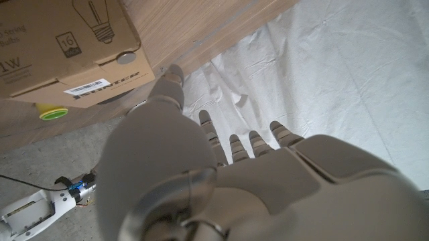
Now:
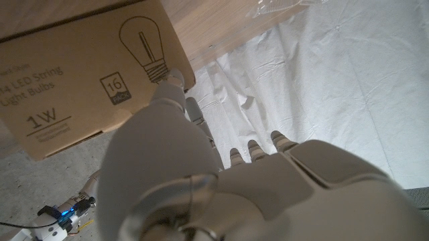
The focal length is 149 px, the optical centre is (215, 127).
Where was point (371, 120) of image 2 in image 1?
[368, 114]
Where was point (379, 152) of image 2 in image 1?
[380, 149]
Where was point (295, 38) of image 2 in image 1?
[284, 35]
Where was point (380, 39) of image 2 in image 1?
[369, 30]
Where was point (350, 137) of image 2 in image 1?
[348, 133]
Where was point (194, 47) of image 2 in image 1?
[174, 39]
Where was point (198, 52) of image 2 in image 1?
[183, 47]
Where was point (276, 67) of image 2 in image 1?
[268, 65]
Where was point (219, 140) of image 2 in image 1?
hidden
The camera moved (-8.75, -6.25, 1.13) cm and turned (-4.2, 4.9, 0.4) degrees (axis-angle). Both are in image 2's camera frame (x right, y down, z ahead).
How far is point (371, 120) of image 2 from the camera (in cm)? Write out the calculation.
Same point in image 1: (368, 114)
Lens distortion: small
Without the rotation = (368, 114) rotated by (4.2, -4.9, -0.4) degrees = (345, 103)
Parallax in x = 345 - 371 = -26 px
Pixels from centre = 345 - 215 = 130 px
Depth = (focal length * move right - pixels from centre * move ahead) / parallax = (149 * (-8.75) - 130 * 1.13) / (-26) = (-1303.75 - 146.9) / (-26) = -1450.65 / (-26) = 55.8 cm
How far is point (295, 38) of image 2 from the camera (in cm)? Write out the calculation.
Same point in image 1: (284, 35)
Lens distortion: small, but non-square pixels can throw off triangulation
Estimated depth ≈ 56.3 cm
